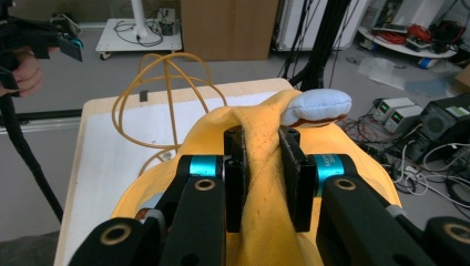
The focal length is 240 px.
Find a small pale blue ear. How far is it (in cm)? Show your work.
Position in the image: (320, 106)
Opposite edges: (286, 108), (350, 104)
Apparent span = sqrt((350 - 286)^2 + (108 - 104)^2) = 64 px
Real span ≈ 3.2 cm
Depth = focal length * real span / apparent span = 240 * 3.2 / 64 = 12.0 cm
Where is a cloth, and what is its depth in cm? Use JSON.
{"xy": [268, 244], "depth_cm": 7.4}
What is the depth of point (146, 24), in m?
2.19
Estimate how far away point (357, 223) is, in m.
0.05
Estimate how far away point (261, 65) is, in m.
2.07
